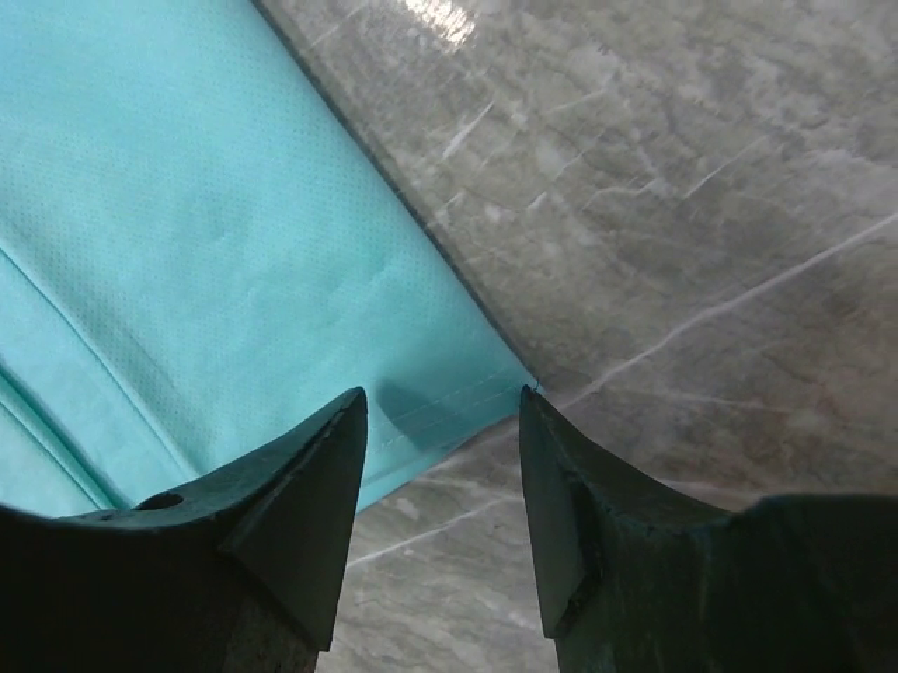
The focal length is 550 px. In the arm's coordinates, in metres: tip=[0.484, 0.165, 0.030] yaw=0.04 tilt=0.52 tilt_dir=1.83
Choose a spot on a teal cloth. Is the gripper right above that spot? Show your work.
Teal cloth: at (213, 267)
Going straight down, the gripper lands at: (446, 383)
Offset right in the picture ≈ -0.066 m
Offset up in the picture ≈ 0.034 m
Picture right, in the arm's axes = (cos(yaw), sin(yaw)) = (cos(0.04), sin(0.04)) = (0.999, 0.040)
Picture up, in the arm's axes = (-sin(yaw), cos(yaw)) = (-0.040, 0.999)
Move = offset right × picture right + offset up × picture up = -0.066 × (0.999, 0.040) + 0.034 × (-0.040, 0.999) = (-0.067, 0.031) m
Goal = tip + move = (0.484, 0.165) + (-0.067, 0.031) = (0.417, 0.196) m
Distance to move = √((-0.067)² + 0.031²) = 0.074 m
Lined up (within 0.02 m)? 0.074 ≥ 0.02, so no
